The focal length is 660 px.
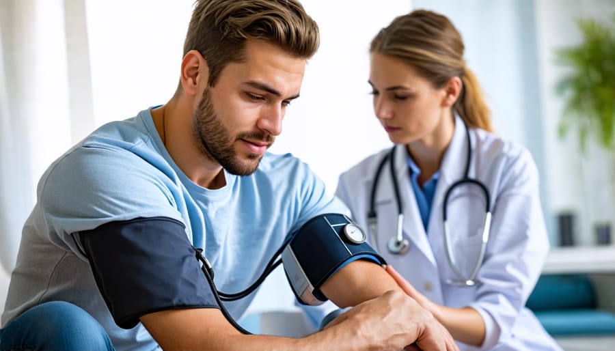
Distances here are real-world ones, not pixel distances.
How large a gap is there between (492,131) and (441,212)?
1.18 ft

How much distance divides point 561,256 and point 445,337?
1765 mm

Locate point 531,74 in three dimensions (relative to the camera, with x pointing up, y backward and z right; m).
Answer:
(0.48, -3.13, 1.06)

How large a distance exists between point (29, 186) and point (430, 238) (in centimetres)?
112

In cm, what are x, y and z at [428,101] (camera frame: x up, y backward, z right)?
(20, -178, 33)

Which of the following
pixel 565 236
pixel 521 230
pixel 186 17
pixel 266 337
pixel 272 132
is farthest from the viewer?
pixel 565 236

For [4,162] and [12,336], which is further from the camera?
[4,162]

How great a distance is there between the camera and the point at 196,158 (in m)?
1.20

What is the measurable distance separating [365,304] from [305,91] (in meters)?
1.40

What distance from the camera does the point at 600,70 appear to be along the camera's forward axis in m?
3.06

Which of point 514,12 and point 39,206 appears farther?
point 514,12

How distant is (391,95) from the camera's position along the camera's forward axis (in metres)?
1.78

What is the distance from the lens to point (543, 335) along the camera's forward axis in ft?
5.50

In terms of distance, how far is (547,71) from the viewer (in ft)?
10.3

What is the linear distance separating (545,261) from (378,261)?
5.21 feet

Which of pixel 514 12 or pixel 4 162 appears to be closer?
pixel 4 162

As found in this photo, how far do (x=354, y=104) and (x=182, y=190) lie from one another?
138 centimetres

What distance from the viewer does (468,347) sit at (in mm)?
1617

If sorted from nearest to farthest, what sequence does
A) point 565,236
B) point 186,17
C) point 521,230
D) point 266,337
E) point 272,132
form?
point 266,337, point 272,132, point 521,230, point 186,17, point 565,236

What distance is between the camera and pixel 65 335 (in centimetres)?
96

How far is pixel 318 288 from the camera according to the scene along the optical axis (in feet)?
4.02

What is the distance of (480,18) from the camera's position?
10.2 ft

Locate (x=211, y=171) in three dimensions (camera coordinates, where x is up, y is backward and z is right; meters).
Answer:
(0.01, -1.24, -0.18)
